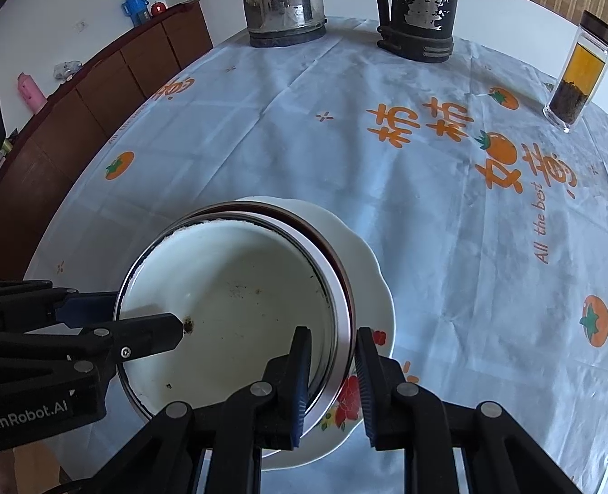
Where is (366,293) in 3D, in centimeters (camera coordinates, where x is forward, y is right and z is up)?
(15.9, 3.6, -2.7)

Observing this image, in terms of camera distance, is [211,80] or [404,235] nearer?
[404,235]

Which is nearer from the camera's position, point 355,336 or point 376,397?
point 376,397

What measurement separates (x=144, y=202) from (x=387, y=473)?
34.6 cm

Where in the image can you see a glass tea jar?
[582,69]

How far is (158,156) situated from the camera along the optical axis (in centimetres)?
31.7

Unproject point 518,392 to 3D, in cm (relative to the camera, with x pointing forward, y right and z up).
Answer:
(14.4, 16.2, -11.0)

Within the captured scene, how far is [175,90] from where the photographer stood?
411 mm

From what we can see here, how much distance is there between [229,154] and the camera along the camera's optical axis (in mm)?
291

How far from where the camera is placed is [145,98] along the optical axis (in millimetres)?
1621

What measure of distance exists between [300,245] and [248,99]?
310mm

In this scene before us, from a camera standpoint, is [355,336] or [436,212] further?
[436,212]

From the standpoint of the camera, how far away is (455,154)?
253 millimetres

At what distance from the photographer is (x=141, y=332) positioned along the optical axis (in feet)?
0.35

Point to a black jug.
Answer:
(417, 6)

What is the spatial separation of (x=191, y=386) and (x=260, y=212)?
4.19 inches

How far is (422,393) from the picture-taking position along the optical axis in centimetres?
6.9

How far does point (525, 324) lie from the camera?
16.6cm

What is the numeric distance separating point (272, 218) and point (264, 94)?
0.962 ft

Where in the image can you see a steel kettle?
(283,1)
